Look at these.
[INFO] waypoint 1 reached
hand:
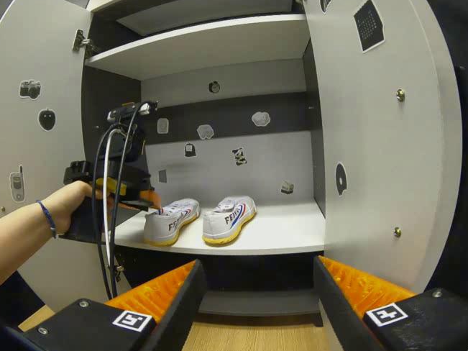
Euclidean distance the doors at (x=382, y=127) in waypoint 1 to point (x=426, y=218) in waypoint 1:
82 mm.
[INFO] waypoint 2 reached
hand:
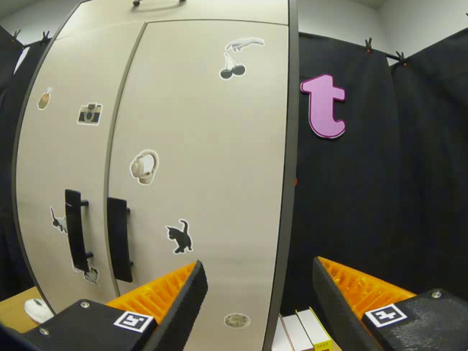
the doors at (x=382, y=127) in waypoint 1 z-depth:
136 mm.
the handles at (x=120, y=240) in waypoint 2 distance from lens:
276 mm.
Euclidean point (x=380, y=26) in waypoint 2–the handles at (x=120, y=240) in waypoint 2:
2641 mm.
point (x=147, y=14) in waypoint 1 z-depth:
452 mm.
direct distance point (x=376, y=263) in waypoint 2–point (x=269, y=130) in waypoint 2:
884 mm.
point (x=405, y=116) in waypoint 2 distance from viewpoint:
819 mm.
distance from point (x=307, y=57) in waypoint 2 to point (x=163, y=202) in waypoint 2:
1041 mm.
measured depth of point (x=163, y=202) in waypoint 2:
300 mm.
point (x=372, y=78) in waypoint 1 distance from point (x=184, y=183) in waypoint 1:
631 mm.
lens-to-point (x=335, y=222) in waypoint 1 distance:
302 mm.
